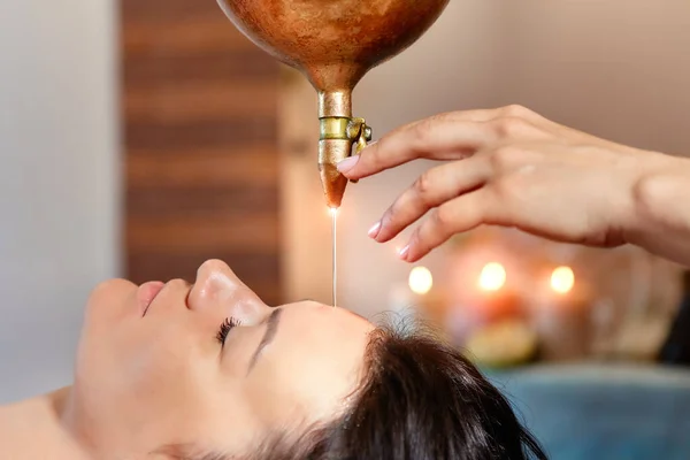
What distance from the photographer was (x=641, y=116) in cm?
289

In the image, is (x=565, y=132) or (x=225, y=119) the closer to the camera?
(x=565, y=132)

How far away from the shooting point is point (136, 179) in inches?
111

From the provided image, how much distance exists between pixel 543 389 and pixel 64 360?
5.58 feet

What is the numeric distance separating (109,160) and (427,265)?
1114mm

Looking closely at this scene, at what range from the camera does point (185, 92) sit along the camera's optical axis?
276 centimetres

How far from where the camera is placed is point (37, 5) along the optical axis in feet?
8.95

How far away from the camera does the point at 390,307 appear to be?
287 centimetres

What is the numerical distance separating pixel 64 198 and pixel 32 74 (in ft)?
1.33

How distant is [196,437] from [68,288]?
2006 millimetres

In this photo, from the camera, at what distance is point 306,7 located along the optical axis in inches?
28.8

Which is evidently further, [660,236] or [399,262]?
[399,262]

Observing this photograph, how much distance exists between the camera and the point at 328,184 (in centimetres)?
80

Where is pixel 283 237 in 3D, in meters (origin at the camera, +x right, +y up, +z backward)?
(-0.20, -0.02, -2.79)

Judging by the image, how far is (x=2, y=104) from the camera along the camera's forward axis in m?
2.64

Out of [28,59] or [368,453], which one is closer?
[368,453]

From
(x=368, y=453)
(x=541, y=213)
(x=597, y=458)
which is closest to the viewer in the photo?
(x=541, y=213)

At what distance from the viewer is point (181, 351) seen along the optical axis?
1.00 meters

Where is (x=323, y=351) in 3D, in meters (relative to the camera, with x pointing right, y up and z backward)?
(-0.02, -0.14, -1.00)

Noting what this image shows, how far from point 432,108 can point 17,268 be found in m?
1.49

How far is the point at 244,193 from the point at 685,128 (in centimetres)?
148

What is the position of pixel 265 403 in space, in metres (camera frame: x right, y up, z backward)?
(-0.09, -0.20, -0.98)

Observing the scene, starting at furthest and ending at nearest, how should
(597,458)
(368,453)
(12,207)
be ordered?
1. (12,207)
2. (597,458)
3. (368,453)
